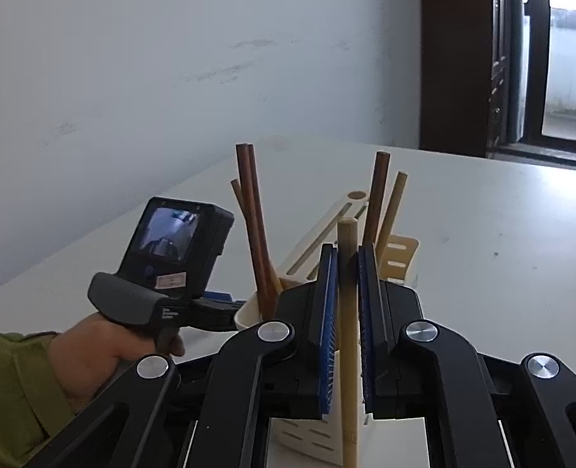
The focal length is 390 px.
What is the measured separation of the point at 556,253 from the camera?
47.4cm

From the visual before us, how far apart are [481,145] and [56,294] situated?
87.52 inches

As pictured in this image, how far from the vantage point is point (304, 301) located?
10.5 centimetres

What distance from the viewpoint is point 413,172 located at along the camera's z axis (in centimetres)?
77.8

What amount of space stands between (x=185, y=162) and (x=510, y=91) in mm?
2601

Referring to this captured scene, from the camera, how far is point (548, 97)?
2.461 meters

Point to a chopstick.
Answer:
[349,385]

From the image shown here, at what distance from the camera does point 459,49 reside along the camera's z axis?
1829mm

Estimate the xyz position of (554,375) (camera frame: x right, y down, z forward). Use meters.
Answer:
(0.051, 0.031, 0.061)

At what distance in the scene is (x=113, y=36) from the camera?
0.689m

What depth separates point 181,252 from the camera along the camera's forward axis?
0.947ft

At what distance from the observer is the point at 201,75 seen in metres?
0.909

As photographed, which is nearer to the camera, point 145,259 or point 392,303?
point 392,303

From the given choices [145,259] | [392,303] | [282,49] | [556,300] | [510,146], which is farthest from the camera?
[510,146]

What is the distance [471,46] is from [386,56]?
58.2cm

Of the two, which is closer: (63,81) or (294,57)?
(63,81)

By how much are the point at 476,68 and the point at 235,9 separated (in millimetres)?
1535

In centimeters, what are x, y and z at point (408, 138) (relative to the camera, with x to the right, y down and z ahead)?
(69.0, -54.5, 210.4)
